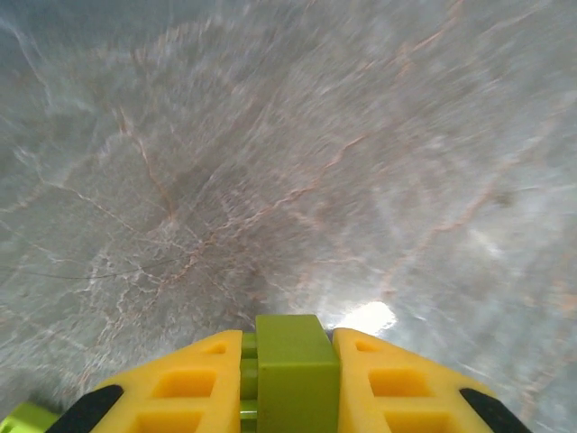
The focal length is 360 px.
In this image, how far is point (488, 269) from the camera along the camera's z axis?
0.510ft

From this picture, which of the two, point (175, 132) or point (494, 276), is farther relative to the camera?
point (494, 276)

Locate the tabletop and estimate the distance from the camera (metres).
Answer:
[270, 135], 0.133 metres

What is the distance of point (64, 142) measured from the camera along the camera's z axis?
0.119 m

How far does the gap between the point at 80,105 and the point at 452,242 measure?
0.152m

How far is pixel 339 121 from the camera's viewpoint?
0.138m

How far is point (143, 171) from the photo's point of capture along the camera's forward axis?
124mm

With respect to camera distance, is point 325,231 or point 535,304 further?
point 535,304

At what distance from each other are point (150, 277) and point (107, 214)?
27 millimetres

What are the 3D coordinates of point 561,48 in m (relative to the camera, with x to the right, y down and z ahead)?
(0.124, -0.076, 0.157)

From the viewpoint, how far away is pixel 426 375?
0.229 feet

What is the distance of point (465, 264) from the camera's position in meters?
0.153

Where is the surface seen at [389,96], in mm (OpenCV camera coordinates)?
(42, -48, 142)

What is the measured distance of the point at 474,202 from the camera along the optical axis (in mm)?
152

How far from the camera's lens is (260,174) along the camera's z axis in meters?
0.133

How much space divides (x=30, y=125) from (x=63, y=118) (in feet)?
0.034

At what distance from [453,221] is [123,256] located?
0.132 metres
